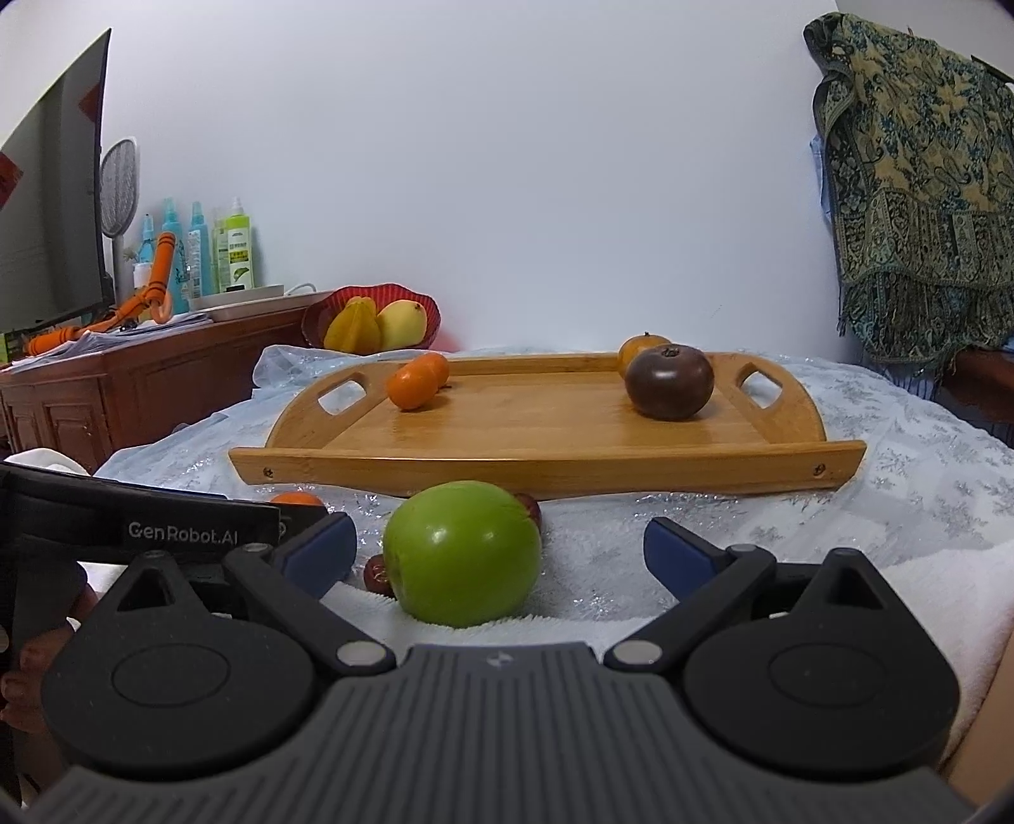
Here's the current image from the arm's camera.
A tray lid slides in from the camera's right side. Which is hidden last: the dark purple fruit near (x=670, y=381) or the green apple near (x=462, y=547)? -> the green apple
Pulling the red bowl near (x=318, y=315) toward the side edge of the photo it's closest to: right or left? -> left
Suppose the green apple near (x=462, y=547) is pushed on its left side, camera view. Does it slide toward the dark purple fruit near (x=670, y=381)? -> yes
